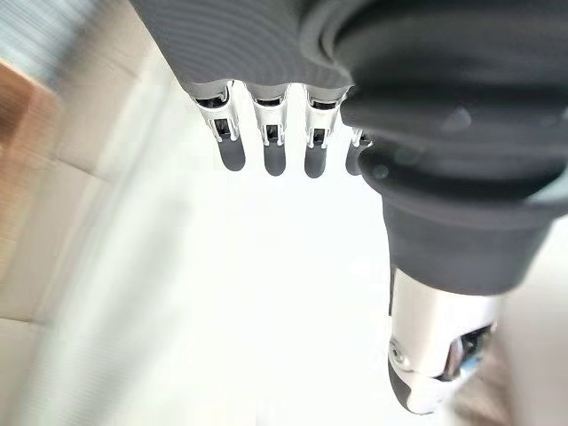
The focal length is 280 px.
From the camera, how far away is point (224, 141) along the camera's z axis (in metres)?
0.160

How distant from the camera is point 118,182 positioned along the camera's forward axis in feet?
1.432

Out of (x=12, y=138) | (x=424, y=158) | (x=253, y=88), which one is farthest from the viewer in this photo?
(x=12, y=138)

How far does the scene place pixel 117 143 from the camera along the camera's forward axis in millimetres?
461

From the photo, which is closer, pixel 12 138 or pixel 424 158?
pixel 424 158

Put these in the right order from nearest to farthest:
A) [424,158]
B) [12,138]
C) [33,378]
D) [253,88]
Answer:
[424,158], [253,88], [33,378], [12,138]

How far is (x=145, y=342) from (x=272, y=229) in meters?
0.221

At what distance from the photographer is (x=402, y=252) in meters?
0.069

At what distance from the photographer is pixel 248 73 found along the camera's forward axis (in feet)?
0.283

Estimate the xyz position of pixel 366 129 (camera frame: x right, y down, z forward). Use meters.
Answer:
(0.017, -0.022, 0.063)

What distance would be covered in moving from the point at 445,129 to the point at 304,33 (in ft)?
0.128

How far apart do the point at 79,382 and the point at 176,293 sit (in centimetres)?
13.3

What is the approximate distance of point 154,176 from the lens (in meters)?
0.420

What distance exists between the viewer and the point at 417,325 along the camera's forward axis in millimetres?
75

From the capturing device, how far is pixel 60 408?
29.3cm

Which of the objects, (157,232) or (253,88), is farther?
(157,232)

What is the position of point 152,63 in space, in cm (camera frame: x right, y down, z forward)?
(-26.7, -31.8, 54.1)

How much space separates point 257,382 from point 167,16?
38.1cm

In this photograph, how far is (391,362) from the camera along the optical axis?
0.291 feet

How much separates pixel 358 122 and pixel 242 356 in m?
0.350

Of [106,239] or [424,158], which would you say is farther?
[106,239]

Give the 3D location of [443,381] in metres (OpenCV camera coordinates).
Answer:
(0.044, 0.044, 0.079)

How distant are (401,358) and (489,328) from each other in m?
0.026
